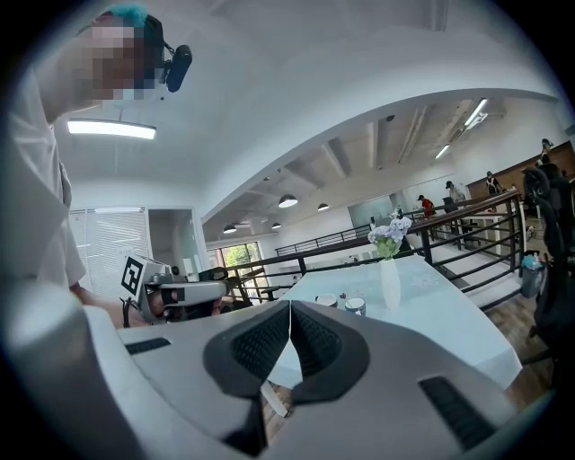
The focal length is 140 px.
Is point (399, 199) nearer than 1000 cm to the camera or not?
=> yes
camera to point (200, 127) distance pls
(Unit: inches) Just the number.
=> 70.8
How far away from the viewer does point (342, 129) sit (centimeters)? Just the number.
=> 129.8
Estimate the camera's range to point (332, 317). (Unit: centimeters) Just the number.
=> 7.1
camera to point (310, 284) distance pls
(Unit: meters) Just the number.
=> 1.093
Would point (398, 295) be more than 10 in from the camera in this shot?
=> yes
